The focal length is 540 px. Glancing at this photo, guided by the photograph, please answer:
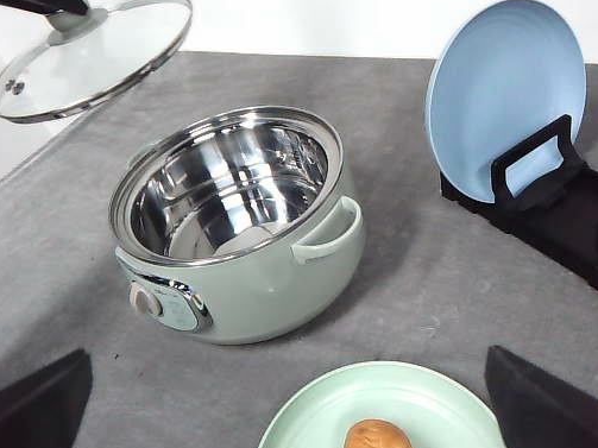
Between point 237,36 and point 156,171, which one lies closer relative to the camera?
point 156,171

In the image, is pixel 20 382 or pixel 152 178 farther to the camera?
pixel 152 178

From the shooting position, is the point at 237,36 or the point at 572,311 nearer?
the point at 572,311

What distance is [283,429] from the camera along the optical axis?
44.3 centimetres

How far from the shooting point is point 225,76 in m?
0.997

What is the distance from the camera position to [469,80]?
0.550 meters

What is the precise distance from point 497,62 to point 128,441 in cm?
51.8

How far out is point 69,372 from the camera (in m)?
0.096

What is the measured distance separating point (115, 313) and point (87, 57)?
28.9 cm

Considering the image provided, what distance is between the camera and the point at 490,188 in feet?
1.874

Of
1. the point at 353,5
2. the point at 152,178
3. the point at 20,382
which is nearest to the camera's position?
the point at 20,382

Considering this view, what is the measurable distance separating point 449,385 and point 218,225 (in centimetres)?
30.4

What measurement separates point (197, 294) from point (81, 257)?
0.316 meters

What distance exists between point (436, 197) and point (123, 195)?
349mm

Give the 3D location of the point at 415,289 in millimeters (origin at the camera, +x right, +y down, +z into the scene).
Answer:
(117, 66, 540)

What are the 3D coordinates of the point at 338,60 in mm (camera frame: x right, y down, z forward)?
(67, -282, 935)

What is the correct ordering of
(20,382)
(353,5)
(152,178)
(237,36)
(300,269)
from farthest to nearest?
(237,36) → (353,5) → (152,178) → (300,269) → (20,382)

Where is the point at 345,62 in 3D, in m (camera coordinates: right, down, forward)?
(0.078, -0.274, 0.922)

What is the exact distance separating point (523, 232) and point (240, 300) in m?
0.294

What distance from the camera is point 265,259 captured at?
44.9 centimetres

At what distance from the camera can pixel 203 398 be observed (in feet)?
1.659

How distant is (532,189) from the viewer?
0.572 m

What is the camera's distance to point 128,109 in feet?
3.257
